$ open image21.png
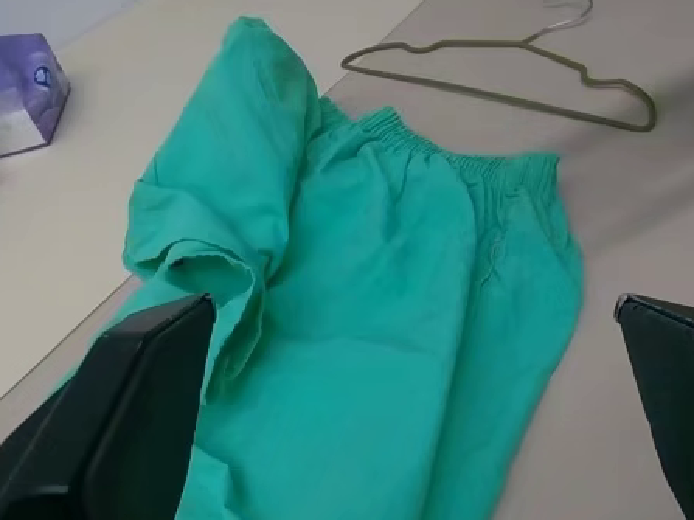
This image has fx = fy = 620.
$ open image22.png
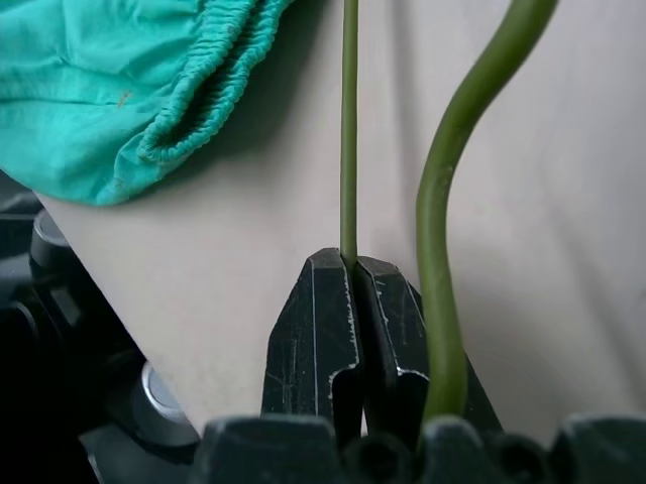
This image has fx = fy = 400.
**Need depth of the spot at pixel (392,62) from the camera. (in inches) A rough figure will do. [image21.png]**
22

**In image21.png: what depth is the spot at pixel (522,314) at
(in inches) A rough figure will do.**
12

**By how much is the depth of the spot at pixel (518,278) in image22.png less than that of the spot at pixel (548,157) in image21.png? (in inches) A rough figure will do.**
11

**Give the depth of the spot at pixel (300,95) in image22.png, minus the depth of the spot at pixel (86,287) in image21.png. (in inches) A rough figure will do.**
-10

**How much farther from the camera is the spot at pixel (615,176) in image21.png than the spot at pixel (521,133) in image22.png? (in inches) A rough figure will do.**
11

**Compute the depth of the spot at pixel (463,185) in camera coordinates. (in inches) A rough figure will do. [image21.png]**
14

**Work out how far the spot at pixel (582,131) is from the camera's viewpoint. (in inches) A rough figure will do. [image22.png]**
4

